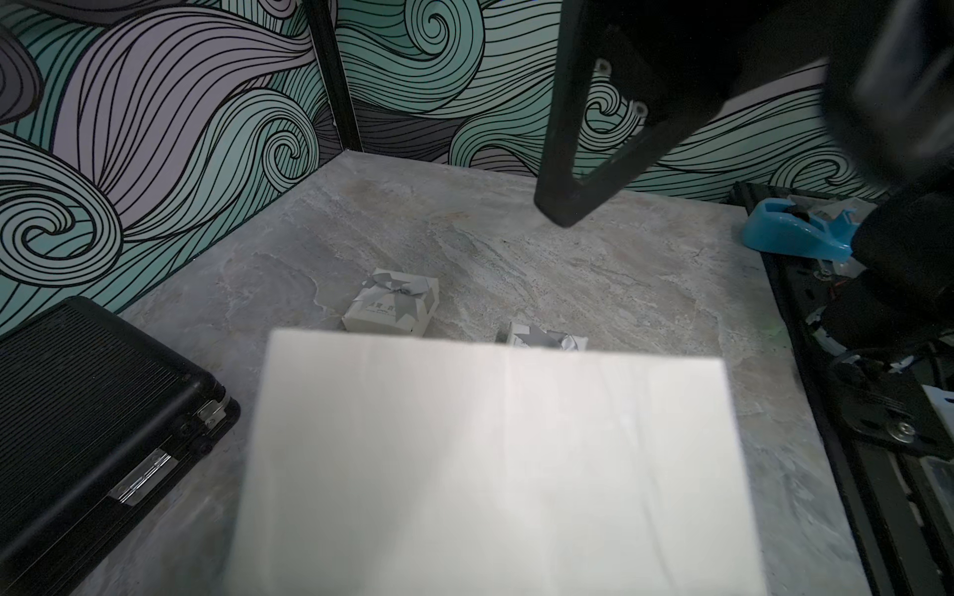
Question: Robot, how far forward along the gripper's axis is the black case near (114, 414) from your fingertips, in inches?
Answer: Approx. 4.5 in

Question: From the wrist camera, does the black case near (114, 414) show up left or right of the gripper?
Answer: Left

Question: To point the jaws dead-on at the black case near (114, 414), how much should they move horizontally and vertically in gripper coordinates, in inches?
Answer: 9.9 in left, 3.3 in down

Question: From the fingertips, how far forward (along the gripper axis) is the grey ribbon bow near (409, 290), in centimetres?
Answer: Approx. 24.7 cm

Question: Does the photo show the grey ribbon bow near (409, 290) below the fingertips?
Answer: No

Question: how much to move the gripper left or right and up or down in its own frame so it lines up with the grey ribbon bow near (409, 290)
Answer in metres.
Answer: 0.063 m left, 0.055 m down

